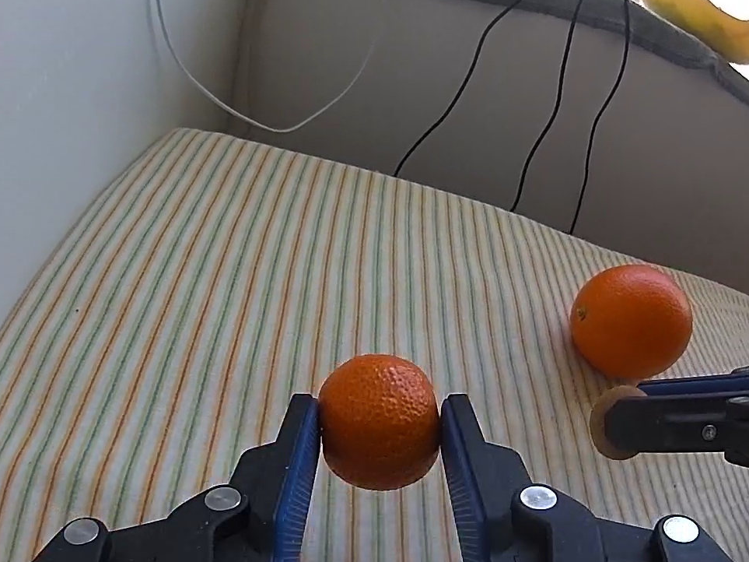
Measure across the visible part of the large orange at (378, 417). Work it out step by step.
Physical size ~ 3.3 cm
Edge pixels: (376, 354), (382, 490)
Size in pixels = sqrt((382 - 376)**2 + (490 - 354)**2) = 136 px
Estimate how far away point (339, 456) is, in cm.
10.5
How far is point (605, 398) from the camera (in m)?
0.145
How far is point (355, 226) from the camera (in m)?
0.280
